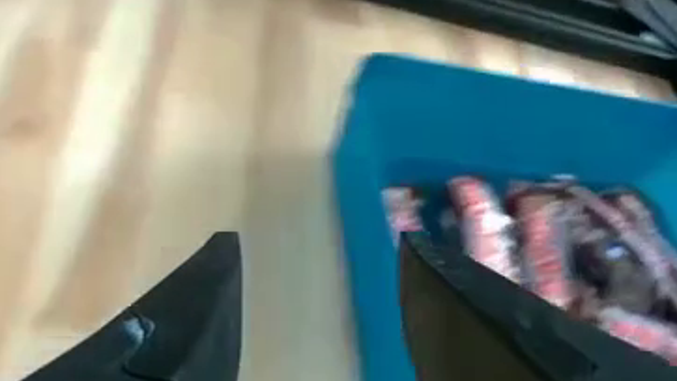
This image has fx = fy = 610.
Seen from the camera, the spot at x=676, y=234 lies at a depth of 413 millimeters.
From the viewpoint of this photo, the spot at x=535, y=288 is 314 millimeters away.
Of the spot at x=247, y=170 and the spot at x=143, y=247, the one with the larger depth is the spot at x=247, y=170.
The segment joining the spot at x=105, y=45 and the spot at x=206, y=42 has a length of 62 millimeters.
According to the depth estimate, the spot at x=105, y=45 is 343 millimeters from the camera.
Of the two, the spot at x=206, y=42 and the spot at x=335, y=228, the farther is the spot at x=206, y=42.
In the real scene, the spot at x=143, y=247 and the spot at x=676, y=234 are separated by 335 millimeters, point to point.
